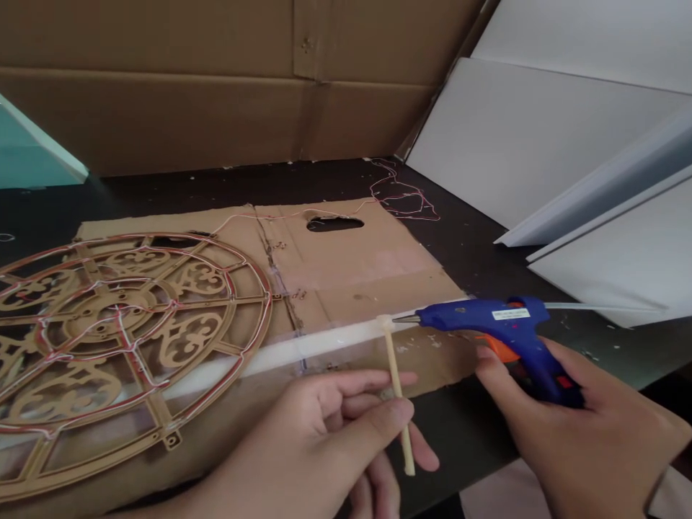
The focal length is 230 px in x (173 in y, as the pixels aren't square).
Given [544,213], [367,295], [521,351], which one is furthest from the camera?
[544,213]

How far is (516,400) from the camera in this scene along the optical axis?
0.173m

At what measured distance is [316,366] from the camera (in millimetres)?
186

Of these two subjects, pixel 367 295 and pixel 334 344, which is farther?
pixel 367 295

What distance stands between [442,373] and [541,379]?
7.0 centimetres

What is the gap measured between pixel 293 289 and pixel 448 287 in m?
0.183

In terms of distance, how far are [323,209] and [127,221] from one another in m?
0.262

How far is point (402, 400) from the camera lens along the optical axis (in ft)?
0.485

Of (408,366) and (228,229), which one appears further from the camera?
(228,229)

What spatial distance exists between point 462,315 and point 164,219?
0.372m

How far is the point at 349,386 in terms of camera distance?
0.505 feet

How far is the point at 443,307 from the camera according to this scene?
205 millimetres

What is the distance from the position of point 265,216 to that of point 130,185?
0.251m

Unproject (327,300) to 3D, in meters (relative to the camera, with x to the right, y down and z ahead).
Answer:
(-0.020, 0.057, 0.239)

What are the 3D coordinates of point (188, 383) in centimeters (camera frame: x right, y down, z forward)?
(-11.9, 12.5, 16.3)

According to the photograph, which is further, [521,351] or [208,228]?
[208,228]

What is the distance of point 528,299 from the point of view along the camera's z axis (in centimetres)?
21.2

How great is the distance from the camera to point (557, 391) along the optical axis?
184 mm

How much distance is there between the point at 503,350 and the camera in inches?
7.86

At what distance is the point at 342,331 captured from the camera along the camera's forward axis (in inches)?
8.41

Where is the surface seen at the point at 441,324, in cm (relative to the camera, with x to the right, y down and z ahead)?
(7.8, 7.2, 19.8)

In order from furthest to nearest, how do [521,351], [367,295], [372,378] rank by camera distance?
[367,295], [521,351], [372,378]

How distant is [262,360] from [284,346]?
0.022 meters
